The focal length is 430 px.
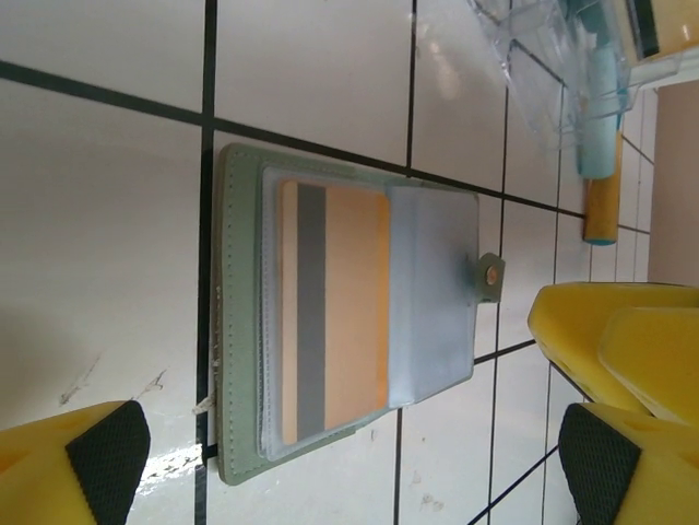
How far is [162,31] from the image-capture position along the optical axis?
0.380ft

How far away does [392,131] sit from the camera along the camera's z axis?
0.617ft

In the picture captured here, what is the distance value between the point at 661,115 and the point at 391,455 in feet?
2.370

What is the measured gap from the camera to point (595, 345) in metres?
0.146

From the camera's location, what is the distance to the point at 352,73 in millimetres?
168

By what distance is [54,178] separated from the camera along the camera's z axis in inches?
3.94

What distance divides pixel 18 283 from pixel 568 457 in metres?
0.126

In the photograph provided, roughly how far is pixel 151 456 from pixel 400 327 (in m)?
0.104

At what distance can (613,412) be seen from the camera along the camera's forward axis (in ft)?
0.273

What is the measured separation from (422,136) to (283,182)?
92 millimetres

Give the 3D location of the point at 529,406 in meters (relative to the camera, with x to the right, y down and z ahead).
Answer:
(0.134, 0.104, 0.317)

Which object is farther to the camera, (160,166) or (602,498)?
(160,166)

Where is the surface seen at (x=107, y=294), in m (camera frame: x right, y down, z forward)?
(-0.061, 0.008, 0.110)

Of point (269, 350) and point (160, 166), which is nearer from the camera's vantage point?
point (160, 166)

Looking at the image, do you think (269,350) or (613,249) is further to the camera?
(613,249)

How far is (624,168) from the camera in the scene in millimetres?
492

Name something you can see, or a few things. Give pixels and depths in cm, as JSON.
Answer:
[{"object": "tan-orange credit card", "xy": [334, 311], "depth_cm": 15.7}, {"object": "tray", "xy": [546, 77], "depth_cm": 31.0}]

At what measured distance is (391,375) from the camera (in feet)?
0.594
